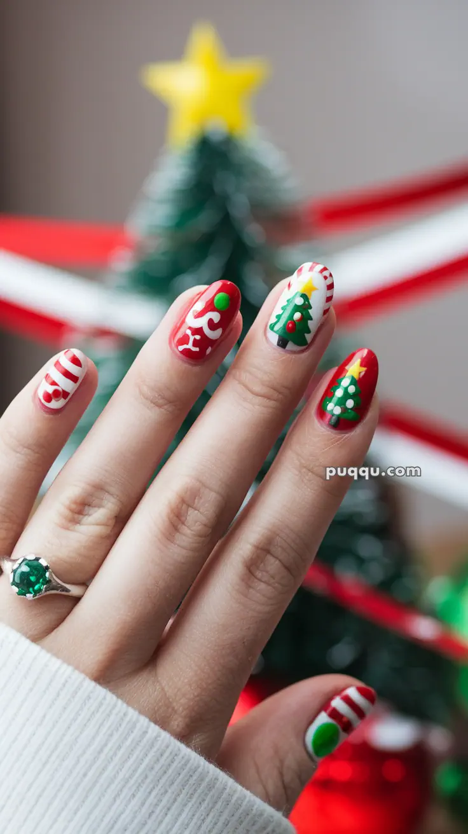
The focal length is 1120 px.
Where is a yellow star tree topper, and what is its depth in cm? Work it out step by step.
Location: (205, 87)
Endpoints: (154, 93), (267, 74)
Apparent size = √((267 − 154)² + (93 − 74)²) = 115 px
True size ≈ 4.5 cm
Distance from the camera = focal length × true size / apparent size = 1120 × 4.5 / 115 = 43.8 cm
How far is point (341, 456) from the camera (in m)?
0.259
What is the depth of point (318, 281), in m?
0.261
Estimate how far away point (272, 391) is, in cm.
25.7
